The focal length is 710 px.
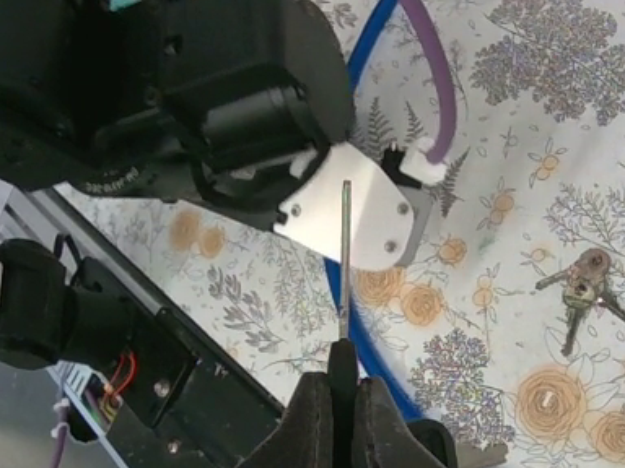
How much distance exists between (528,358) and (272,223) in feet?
0.54

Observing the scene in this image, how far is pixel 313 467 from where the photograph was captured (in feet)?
0.29

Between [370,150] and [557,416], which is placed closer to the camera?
[557,416]

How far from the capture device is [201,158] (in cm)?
28.2

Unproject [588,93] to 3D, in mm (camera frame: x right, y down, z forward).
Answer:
(167, -85, 424)

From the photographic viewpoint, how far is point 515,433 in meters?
0.39

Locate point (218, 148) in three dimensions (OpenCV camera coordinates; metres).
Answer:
(-0.035, -0.032, 0.277)

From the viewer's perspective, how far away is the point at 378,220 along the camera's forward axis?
1.154 ft

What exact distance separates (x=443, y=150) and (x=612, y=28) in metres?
0.17

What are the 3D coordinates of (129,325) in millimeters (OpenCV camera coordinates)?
(-156, 79, 606)

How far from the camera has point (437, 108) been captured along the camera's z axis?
0.49 metres

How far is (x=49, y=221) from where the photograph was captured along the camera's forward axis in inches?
30.12

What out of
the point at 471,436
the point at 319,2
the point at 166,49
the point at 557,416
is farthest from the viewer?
the point at 319,2

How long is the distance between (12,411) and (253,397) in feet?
1.07

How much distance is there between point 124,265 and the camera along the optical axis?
2.166ft

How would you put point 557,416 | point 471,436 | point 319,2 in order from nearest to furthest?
point 557,416 → point 471,436 → point 319,2

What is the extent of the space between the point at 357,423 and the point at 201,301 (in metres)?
0.48

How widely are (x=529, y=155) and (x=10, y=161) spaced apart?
0.991 feet

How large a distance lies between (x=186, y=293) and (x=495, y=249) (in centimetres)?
27.7

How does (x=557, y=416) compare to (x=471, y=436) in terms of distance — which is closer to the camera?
(x=557, y=416)

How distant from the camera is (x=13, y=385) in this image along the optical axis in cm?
71.8

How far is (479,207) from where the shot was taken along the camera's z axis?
0.45 m
